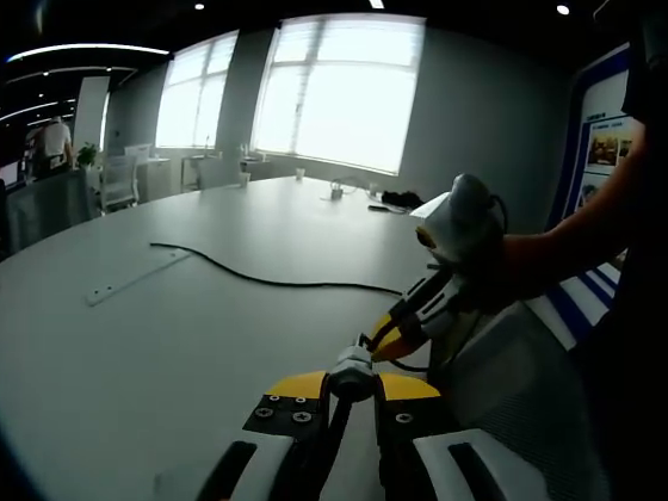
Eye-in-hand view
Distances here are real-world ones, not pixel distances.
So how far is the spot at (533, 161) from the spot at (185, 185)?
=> approximately 168.7 in
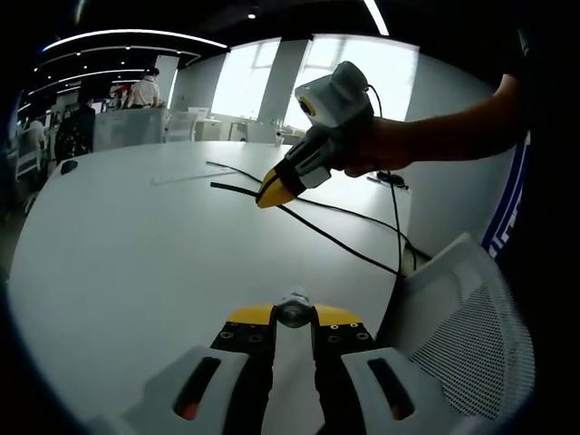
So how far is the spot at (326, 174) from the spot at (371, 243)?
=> approximately 11.5 in
